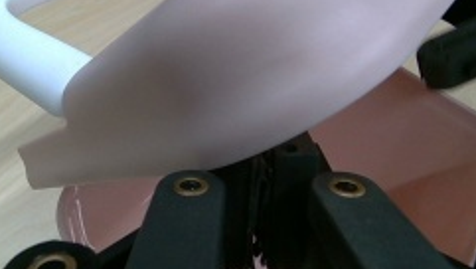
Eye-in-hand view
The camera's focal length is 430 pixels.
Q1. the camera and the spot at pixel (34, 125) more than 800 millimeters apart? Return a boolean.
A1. false

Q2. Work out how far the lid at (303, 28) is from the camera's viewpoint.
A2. 67 millimeters

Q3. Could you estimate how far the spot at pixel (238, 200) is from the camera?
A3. 84 millimeters

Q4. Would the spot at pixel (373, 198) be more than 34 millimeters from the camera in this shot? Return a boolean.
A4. true

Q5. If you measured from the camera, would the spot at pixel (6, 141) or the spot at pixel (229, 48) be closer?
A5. the spot at pixel (229, 48)

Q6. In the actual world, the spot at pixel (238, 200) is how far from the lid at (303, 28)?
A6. 36 millimeters

